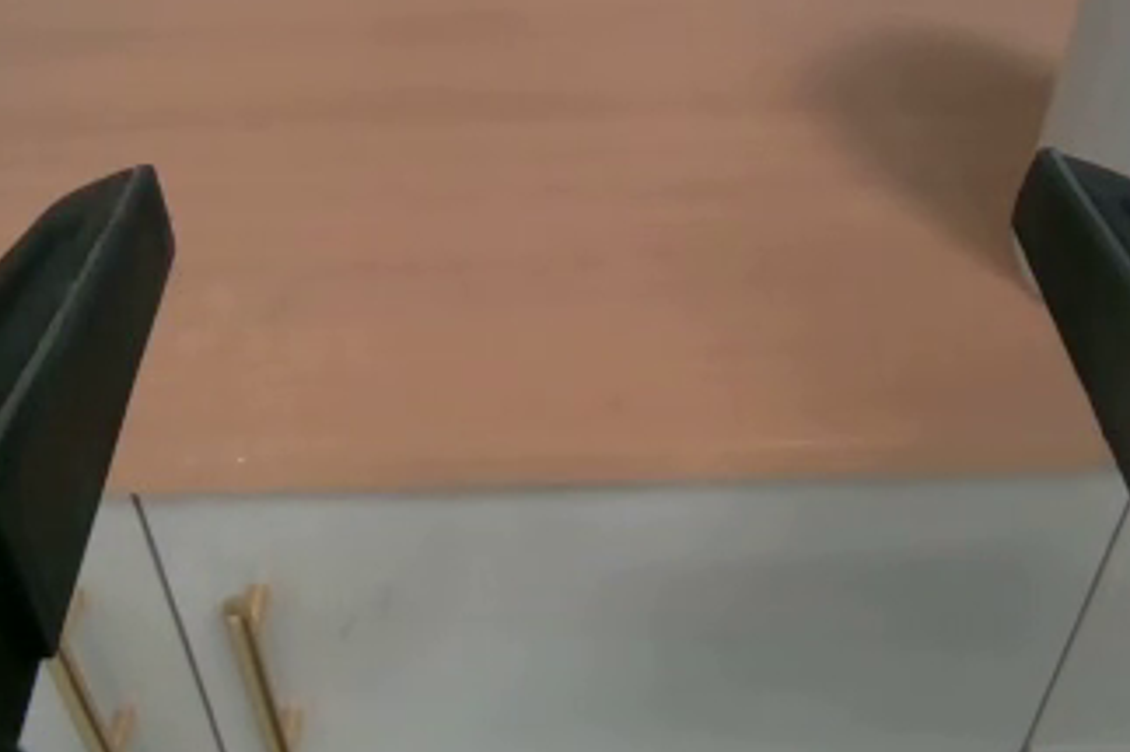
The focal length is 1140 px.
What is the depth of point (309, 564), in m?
0.458
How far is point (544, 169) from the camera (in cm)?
58.2
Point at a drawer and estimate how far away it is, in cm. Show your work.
Location: (694, 655)
Endpoints: (201, 671), (1061, 648)
Apparent span = √((1061 - 201)² + (671 - 648)²) = 860 px
Actual span ≈ 39.8 cm
Depth = focal length · actual span / apparent span = 1140 · 39.8 / 860 = 52.8 cm
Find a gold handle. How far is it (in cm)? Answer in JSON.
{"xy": [250, 606], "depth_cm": 46.9}
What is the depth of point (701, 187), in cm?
56.8
